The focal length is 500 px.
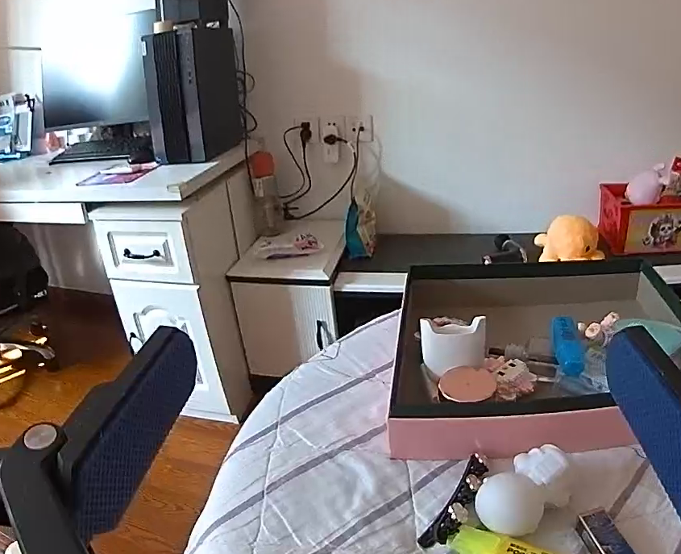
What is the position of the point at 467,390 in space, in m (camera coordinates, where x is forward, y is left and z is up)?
(0.357, -0.092, -0.087)

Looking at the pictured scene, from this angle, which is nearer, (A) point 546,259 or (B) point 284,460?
(B) point 284,460

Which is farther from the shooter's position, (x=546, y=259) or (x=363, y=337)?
(x=546, y=259)

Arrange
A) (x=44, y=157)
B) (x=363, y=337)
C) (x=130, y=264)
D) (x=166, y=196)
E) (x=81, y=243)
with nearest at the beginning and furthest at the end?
(x=363, y=337)
(x=166, y=196)
(x=130, y=264)
(x=44, y=157)
(x=81, y=243)

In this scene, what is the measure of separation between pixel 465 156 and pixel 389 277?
1.521ft

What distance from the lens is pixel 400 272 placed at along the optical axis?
4.459 feet

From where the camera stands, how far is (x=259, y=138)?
1.570 metres

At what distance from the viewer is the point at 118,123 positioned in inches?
58.68

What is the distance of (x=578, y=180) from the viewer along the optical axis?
141.8cm

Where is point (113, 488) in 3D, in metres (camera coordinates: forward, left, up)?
(0.080, 0.042, -0.041)

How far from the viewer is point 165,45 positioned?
3.805 ft

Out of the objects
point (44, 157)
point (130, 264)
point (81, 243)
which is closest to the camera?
point (130, 264)

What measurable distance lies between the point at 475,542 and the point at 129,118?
5.180 ft

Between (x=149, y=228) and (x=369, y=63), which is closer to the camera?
(x=149, y=228)

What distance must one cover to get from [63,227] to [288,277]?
1326 millimetres

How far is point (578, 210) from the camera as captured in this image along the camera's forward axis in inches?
57.42

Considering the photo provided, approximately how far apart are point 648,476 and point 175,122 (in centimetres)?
130.0

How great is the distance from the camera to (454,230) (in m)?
1.570

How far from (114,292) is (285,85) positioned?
2.691 ft

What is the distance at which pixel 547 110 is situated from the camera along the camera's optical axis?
53.00 inches

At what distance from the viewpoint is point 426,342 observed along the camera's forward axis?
40.2 cm

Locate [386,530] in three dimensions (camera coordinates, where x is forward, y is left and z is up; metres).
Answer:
(0.309, -0.026, -0.176)

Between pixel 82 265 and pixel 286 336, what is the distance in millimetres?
1223
